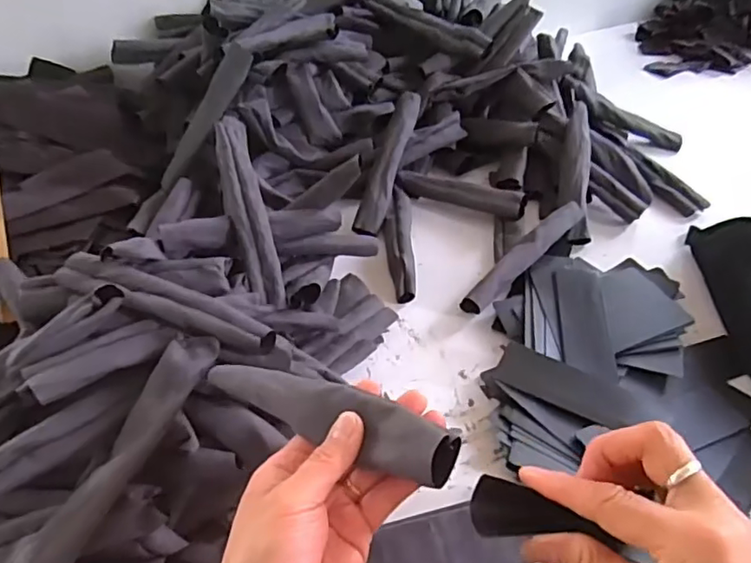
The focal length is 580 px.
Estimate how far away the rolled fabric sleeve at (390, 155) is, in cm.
70.1
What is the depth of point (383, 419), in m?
0.337
